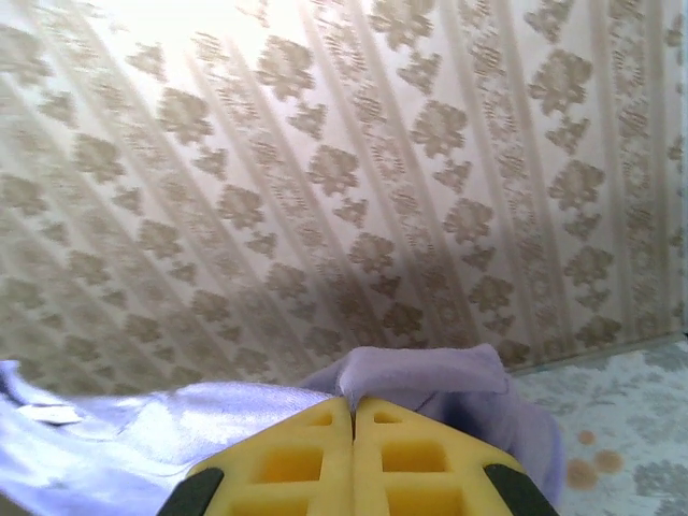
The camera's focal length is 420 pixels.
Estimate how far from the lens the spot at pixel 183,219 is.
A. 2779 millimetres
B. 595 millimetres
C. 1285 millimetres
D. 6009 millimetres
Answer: B.
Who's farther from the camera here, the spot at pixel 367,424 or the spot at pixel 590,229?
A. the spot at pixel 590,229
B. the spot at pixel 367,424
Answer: A.
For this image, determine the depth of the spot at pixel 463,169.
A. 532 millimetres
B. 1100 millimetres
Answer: A.
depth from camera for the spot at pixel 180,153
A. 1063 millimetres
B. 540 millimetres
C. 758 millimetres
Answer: B.
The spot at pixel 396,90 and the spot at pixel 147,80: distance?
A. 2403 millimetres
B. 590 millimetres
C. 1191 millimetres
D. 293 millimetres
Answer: D.
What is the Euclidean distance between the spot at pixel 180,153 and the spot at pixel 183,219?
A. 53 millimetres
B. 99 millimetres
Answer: B.
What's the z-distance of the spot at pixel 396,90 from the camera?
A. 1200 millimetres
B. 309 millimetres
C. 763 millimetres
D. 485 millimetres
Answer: D.
